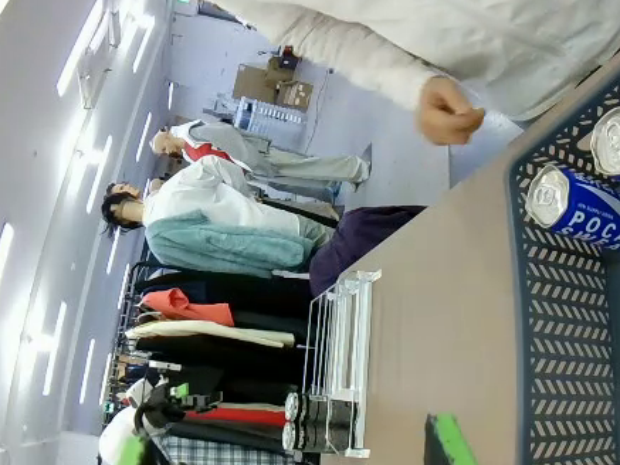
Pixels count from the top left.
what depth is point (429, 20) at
60.0 cm

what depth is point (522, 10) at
56.2 cm

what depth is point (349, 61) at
71.4 cm

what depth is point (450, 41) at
62.3 cm

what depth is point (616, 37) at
57.2 cm

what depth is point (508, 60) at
64.0 cm

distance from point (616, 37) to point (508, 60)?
15.7 cm

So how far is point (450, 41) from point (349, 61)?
15.3 cm

